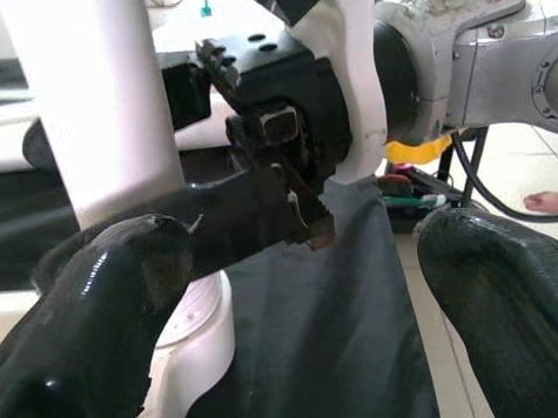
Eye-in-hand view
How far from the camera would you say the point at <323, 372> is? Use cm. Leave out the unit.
23.5
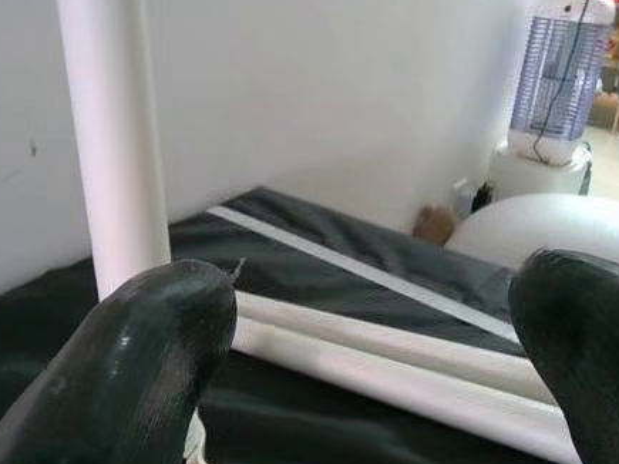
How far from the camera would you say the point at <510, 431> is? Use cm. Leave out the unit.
40.2
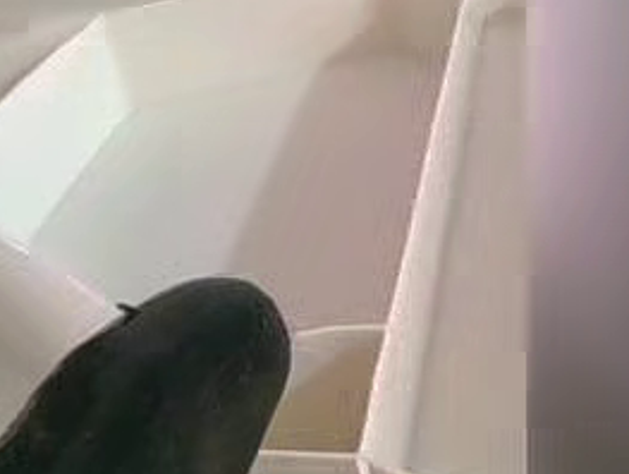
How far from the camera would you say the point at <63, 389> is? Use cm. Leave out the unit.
7.6
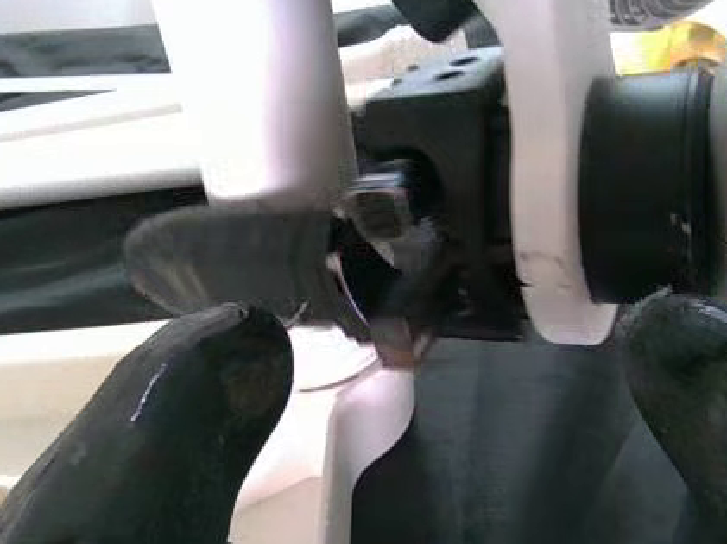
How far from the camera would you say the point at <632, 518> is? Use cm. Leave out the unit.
20.6
